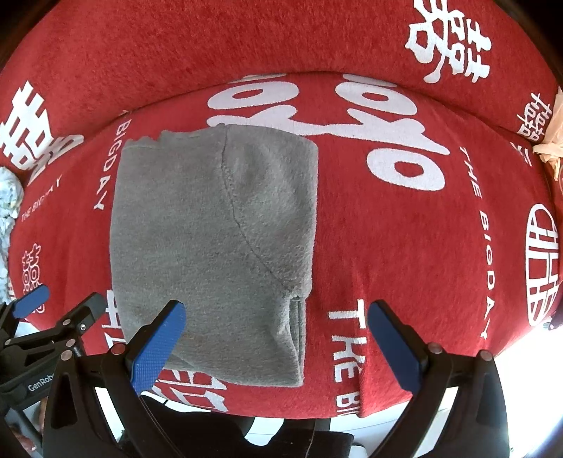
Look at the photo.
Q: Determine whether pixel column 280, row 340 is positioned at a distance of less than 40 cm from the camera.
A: yep
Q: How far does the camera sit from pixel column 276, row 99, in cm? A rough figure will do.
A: roughly 27 cm
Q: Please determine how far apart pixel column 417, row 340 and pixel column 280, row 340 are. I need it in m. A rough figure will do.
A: roughly 0.13 m
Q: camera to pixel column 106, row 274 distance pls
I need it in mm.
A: roughly 244 mm
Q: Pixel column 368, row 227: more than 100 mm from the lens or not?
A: yep
